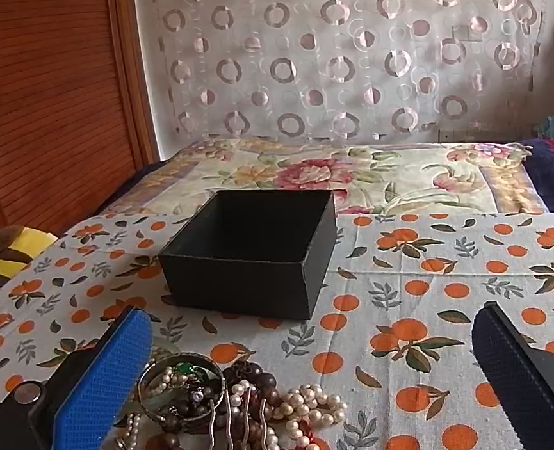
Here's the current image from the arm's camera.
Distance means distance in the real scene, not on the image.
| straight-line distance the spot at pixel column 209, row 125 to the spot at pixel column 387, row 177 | 1.5 metres |
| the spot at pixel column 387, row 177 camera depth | 1.2 metres |
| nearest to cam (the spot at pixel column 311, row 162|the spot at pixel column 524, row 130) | The spot at pixel column 311, row 162 |
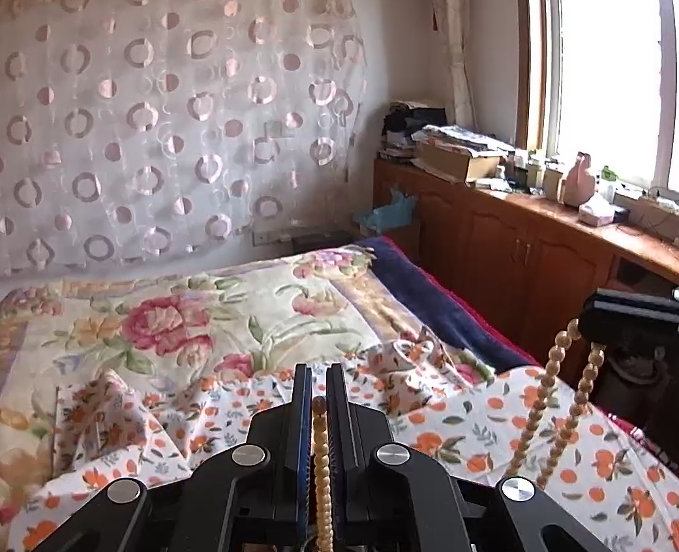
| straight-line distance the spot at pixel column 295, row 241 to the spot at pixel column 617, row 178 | 1.7 metres |
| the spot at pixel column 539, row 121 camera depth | 1.8 metres |
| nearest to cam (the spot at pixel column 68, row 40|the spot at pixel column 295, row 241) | The spot at pixel column 68, row 40 |
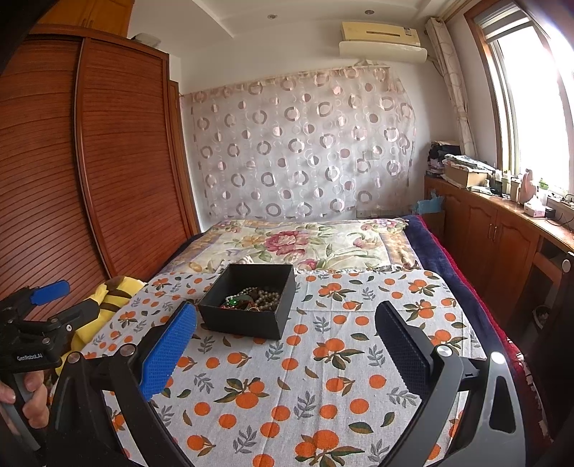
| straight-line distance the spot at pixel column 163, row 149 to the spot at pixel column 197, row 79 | 1.4 metres |
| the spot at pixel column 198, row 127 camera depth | 2.0 metres |
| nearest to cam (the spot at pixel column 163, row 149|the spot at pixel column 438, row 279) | The spot at pixel column 438, row 279 |
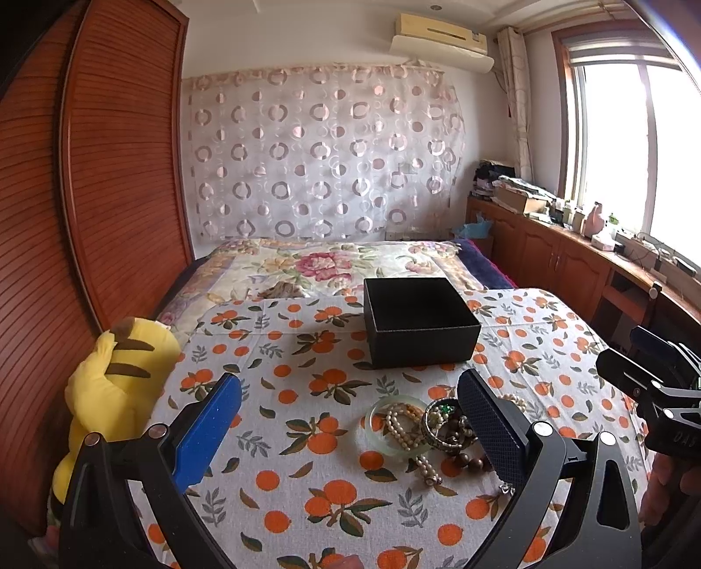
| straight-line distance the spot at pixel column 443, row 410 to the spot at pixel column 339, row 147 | 2.1 metres |
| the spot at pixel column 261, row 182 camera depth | 1.9 metres |
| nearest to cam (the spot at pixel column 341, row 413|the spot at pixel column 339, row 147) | The spot at pixel column 341, row 413 |
